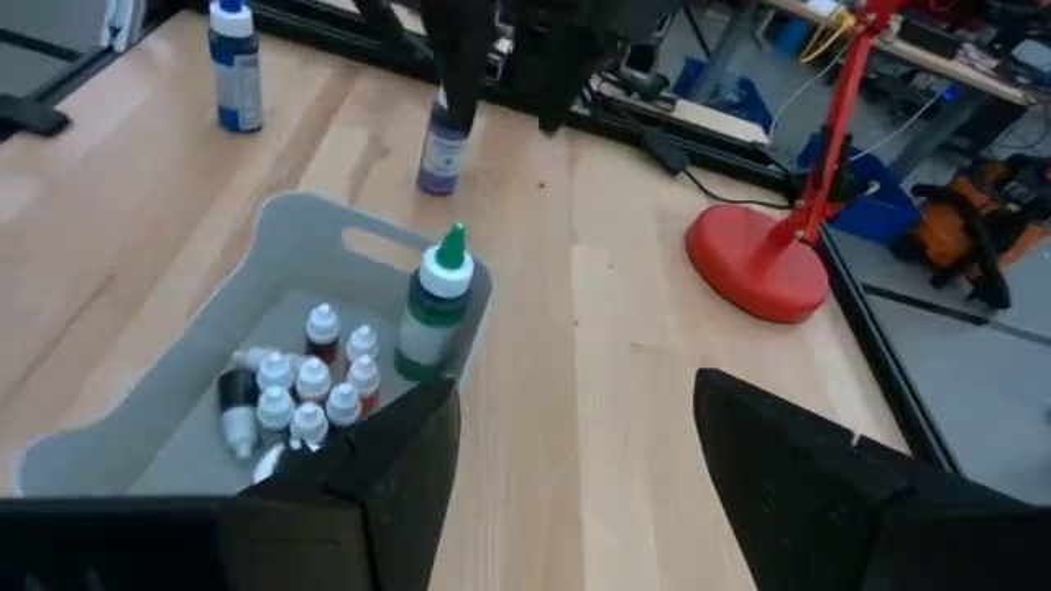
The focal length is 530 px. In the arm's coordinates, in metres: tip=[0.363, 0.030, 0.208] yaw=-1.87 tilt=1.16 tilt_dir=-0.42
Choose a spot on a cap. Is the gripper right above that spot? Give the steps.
Cap: at (312, 378)
Where the gripper would land: below the image
Gap right in the image ~ -0.082 m
Gap up in the image ~ 0.099 m
Image right, in the arm's axes = (cos(yaw), sin(yaw)) = (cos(-1.87), sin(-1.87)) = (-0.295, -0.956)
Image up, in the arm's axes = (-sin(yaw), cos(yaw)) = (0.956, -0.295)
Move = gap right * image right + gap up * image up = -0.082 * (-0.295, -0.956) + 0.099 * (0.956, -0.295) = (0.119, 0.049) m
Goal = tip + move = (0.363, 0.030) + (0.119, 0.049) = (0.482, 0.079) m
Length of the move = sqrt(0.119**2 + 0.049**2) = 0.129 m
Lined up (within 0.02 m)? 0.129 >= 0.02, so no
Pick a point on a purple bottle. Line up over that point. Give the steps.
Purple bottle: at (444, 155)
Where the gripper would land: below the image
Gap right in the image ~ -0.042 m
Gap up in the image ~ 0.325 m
Image right, in the arm's axes = (cos(yaw), sin(yaw)) = (cos(-1.87), sin(-1.87)) = (-0.295, -0.956)
Image up, in the arm's axes = (-sin(yaw), cos(yaw)) = (0.956, -0.295)
Move = gap right * image right + gap up * image up = -0.042 * (-0.295, -0.956) + 0.325 * (0.956, -0.295) = (0.323, -0.056) m
Goal = tip + move = (0.363, 0.030) + (0.323, -0.056) = (0.686, -0.026) m
Length of the move = sqrt(0.323**2 + (-0.056)**2) = 0.328 m
Lined up before moving (within 0.02 m)? 0.328 >= 0.02, so no
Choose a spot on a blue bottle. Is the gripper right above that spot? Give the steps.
Blue bottle: at (232, 27)
Where the gripper would land: below the image
Gap right in the image ~ -0.208 m
Gap up in the image ~ 0.342 m
Image right, in the arm's axes = (cos(yaw), sin(yaw)) = (cos(-1.87), sin(-1.87)) = (-0.295, -0.956)
Image up, in the arm's axes = (-sin(yaw), cos(yaw)) = (0.956, -0.295)
Move = gap right * image right + gap up * image up = -0.208 * (-0.295, -0.956) + 0.342 * (0.956, -0.295) = (0.388, 0.098) m
Goal = tip + move = (0.363, 0.030) + (0.388, 0.098) = (0.751, 0.128) m
Length of the move = sqrt(0.388**2 + 0.098**2) = 0.400 m
Lined up (within 0.02 m)? 0.400 >= 0.02, so no
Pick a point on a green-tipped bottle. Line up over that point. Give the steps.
Green-tipped bottle: at (439, 286)
Where the gripper would land: below the image
Gap right in the image ~ -0.028 m
Gap up in the image ~ 0.135 m
Image right, in the arm's axes = (cos(yaw), sin(yaw)) = (cos(-1.87), sin(-1.87)) = (-0.295, -0.956)
Image up, in the arm's axes = (-sin(yaw), cos(yaw)) = (0.956, -0.295)
Move = gap right * image right + gap up * image up = -0.028 * (-0.295, -0.956) + 0.135 * (0.956, -0.295) = (0.137, -0.013) m
Goal = tip + move = (0.363, 0.030) + (0.137, -0.013) = (0.500, 0.017) m
Length of the move = sqrt(0.137**2 + (-0.013)**2) = 0.138 m
Lined up before moving (within 0.02 m)? 0.138 >= 0.02, so no
